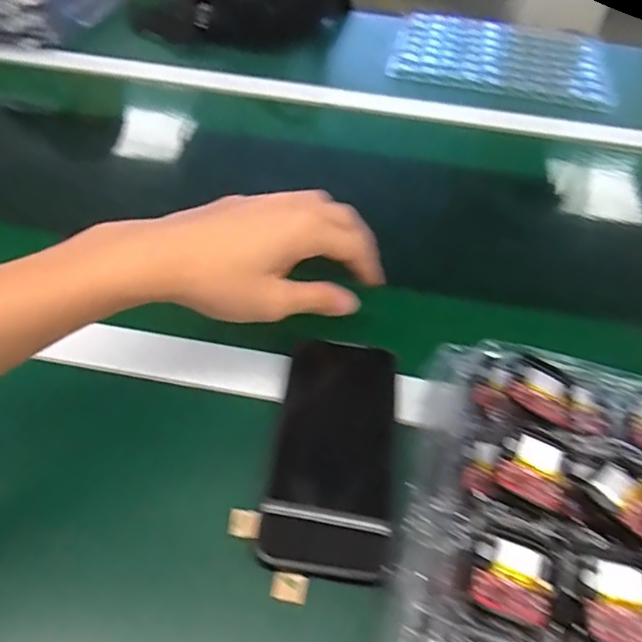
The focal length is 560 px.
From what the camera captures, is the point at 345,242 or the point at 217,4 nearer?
the point at 345,242

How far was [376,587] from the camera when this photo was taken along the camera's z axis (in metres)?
0.30

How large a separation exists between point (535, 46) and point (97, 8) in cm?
66.7

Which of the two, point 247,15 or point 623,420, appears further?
point 247,15

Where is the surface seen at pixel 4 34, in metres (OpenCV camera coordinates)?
(-0.419, -0.379, 0.739)

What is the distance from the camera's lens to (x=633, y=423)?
340mm

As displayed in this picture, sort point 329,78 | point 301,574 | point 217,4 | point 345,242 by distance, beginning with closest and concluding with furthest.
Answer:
point 301,574
point 345,242
point 217,4
point 329,78

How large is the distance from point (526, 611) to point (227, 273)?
0.22 metres

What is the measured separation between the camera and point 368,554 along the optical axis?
31.1cm

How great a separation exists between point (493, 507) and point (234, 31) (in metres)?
0.77

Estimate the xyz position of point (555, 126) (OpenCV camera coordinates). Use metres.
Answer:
(0.295, -0.246, 0.725)

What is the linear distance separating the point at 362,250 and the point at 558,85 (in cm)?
55.6

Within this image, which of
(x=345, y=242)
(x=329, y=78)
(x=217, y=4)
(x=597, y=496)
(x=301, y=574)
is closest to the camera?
(x=597, y=496)

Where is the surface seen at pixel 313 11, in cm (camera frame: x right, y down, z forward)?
(-1.1, -46.5, 85.3)

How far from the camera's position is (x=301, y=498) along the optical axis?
13.20 inches

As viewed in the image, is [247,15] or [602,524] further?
[247,15]

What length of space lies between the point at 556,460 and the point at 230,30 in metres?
0.75

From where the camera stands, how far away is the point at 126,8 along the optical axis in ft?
2.77

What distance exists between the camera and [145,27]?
0.81 m

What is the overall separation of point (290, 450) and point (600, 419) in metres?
0.18

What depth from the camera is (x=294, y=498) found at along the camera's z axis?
0.34 m

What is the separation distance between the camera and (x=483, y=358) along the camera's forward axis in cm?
35.5

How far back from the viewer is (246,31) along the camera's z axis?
0.83 meters
